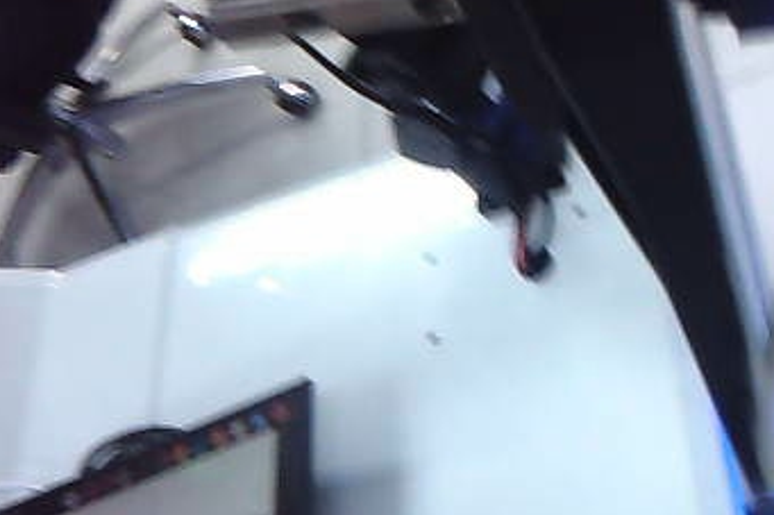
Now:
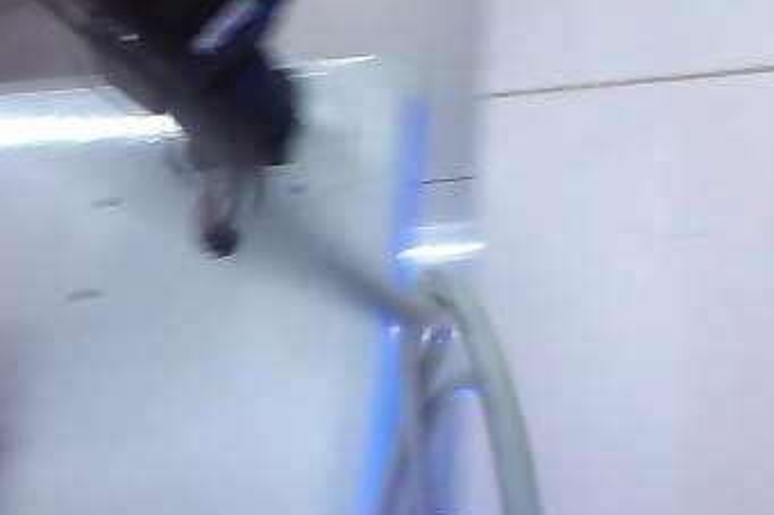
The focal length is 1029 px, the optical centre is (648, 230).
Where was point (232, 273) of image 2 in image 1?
[547, 292]
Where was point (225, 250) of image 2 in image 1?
[535, 274]
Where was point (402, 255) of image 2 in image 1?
hidden
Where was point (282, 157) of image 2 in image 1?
[562, 180]
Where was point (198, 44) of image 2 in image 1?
[489, 94]
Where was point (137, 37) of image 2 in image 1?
[442, 100]
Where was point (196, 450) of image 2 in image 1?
[559, 445]
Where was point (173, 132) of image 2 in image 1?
[465, 185]
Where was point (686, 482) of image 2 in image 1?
out of view
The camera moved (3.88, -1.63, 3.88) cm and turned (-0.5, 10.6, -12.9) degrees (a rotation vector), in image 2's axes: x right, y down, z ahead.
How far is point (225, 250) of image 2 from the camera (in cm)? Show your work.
Same point in image 1: (535, 274)
Lens distortion: small
With the camera's turn undone = (535, 274) rotated by (0.5, -10.6, 12.9) degrees = (331, 217)
Disparity in x = 331 - 225 = 106 px
Pixels from centre = 331 - 648 = -317 px
Depth = (focal length * move right - pixels from centre * move ahead) / disparity = (1029 * 3.88 - (-317) * 3.88) / 106 = (3992.52 - (-1229.96)) / 106 = 5222.48 / 106 = 49.3 cm
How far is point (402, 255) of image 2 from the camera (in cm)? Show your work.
Same point in image 1: hidden, so can't triangulate
Depth by eye ~ 49.4 cm
